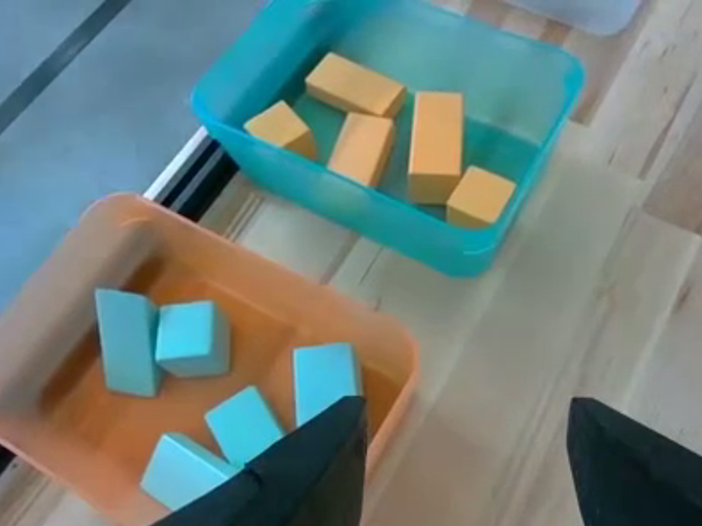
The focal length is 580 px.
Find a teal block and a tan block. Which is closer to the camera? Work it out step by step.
Teal block: pixel (125, 312), depth ≈ 29.2 cm
Tan block: pixel (439, 107), depth ≈ 34.0 cm
Depths: 29.2 < 34.0
Closer: teal block
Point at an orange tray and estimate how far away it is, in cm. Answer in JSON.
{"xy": [31, 393], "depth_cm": 29.6}
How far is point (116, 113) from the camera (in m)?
1.528
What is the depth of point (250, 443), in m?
0.284
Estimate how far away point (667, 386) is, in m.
0.302
